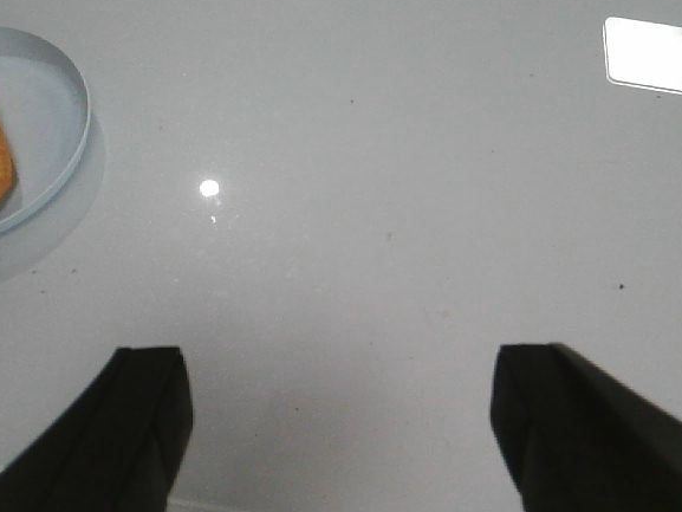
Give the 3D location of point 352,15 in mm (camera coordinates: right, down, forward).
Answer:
(10, -196, 471)

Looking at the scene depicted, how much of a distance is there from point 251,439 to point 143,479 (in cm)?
25.0

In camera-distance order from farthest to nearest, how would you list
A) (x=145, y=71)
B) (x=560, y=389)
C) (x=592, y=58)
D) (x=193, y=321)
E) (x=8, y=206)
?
(x=592, y=58)
(x=145, y=71)
(x=8, y=206)
(x=193, y=321)
(x=560, y=389)

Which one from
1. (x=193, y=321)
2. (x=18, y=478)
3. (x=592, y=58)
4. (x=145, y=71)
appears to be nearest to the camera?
(x=18, y=478)

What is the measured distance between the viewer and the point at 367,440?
0.327 meters

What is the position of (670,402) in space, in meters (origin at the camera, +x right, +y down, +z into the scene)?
(0.190, 0.084, 0.347)

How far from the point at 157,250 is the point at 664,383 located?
1.038 feet

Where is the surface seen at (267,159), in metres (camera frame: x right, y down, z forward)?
(-0.051, -0.068, 0.405)

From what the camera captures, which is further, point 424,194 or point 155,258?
point 424,194

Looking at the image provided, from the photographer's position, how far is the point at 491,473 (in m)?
0.323

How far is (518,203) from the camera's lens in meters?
0.400

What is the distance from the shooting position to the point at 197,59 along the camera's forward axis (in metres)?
0.441

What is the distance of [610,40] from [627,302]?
0.759 ft

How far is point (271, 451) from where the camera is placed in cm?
32.1

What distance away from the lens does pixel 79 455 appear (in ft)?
0.260

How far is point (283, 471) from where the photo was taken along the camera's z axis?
0.317 meters

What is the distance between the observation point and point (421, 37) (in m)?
0.465

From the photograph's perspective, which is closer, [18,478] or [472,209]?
[18,478]

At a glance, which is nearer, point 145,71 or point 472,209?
point 472,209

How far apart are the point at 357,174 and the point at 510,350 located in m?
0.306

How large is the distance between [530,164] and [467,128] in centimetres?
5.2

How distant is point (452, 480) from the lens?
12.62 inches
